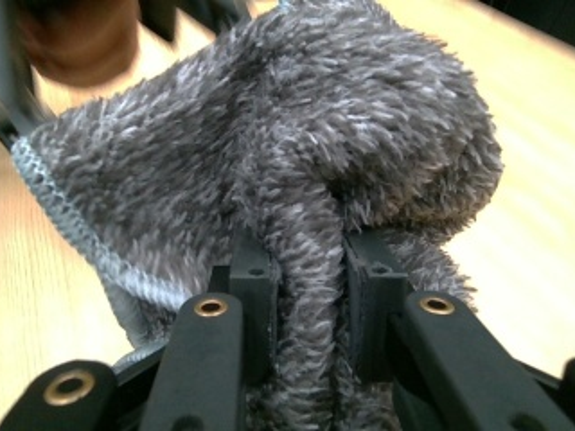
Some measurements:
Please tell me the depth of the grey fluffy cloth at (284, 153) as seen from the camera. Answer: 8.2 cm or so.
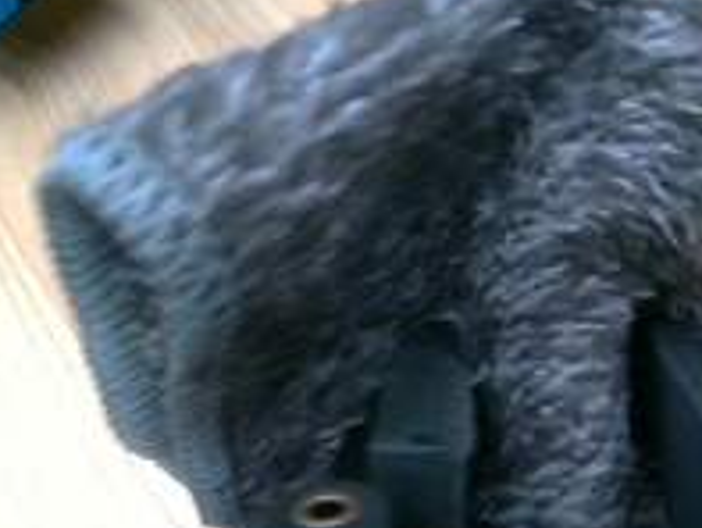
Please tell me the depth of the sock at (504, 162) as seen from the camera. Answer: 8.6 cm or so.
